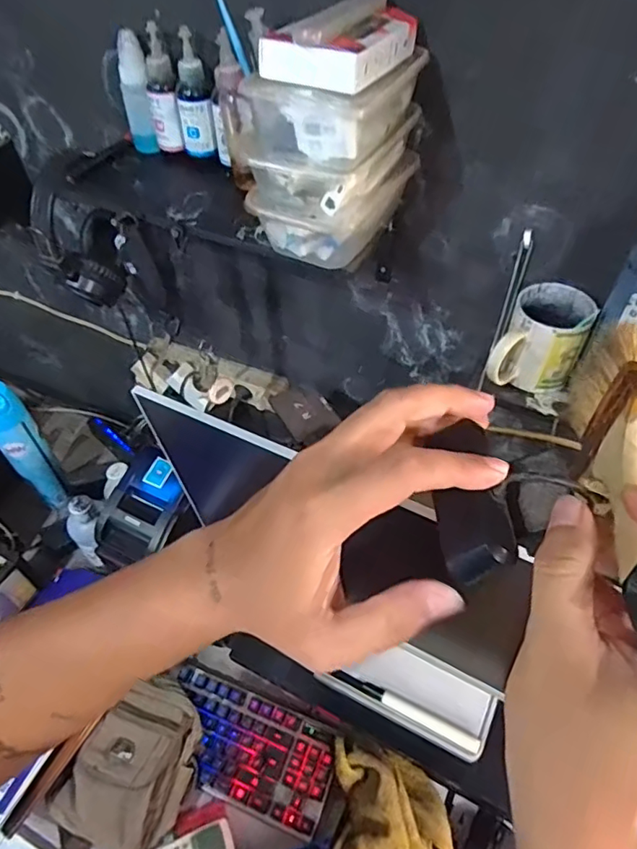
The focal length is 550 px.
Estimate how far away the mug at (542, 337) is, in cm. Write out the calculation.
Opposite edges: (569, 285), (518, 390)
True span ≈ 12.8 cm
Apparent span = √((569 − 518)² + (390 − 285)²) = 117 px
Depth = focal length × true span / apparent span = 550 × 12.8 / 117 = 60.2 cm
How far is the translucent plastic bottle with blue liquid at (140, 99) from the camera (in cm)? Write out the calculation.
Opposite edges: (125, 28), (145, 154)
True span ≈ 15.1 cm
Apparent span = √((145 − 125)² + (154 − 28)²) = 128 px
Depth = focal length × true span / apparent span = 550 × 15.1 / 128 = 64.9 cm
